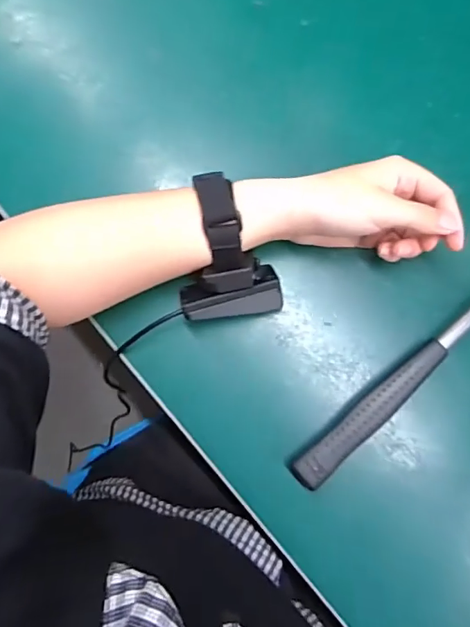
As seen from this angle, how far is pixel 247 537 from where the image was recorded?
418mm

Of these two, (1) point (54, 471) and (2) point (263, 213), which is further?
(1) point (54, 471)

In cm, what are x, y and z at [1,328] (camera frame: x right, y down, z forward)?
(-12.6, 0.7, 26.7)

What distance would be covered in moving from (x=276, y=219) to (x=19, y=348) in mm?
170

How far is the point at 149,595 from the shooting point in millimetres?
153

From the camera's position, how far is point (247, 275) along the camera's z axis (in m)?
0.315

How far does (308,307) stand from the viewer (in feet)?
1.170

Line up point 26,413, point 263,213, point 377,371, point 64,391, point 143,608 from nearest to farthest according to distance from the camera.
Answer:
point 143,608
point 26,413
point 263,213
point 377,371
point 64,391

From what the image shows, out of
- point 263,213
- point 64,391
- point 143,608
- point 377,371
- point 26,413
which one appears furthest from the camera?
point 64,391

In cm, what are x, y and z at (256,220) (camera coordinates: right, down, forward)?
(1.5, -6.3, 30.8)

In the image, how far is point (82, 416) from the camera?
31.96 inches

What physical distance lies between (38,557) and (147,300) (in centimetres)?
20.6

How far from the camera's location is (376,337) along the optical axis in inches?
13.95

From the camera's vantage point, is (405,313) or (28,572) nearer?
(28,572)

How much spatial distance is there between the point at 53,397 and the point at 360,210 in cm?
65.1

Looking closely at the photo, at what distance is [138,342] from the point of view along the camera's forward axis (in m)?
0.355

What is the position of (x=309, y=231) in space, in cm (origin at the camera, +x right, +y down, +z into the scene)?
(5.1, -5.6, 31.0)

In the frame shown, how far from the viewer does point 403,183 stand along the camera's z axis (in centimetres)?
30.6

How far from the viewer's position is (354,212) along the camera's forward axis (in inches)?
11.68

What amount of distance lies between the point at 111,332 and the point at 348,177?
0.204 m

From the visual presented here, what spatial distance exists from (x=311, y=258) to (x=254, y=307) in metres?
0.058

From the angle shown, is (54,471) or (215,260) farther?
(54,471)

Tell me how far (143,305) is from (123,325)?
21mm
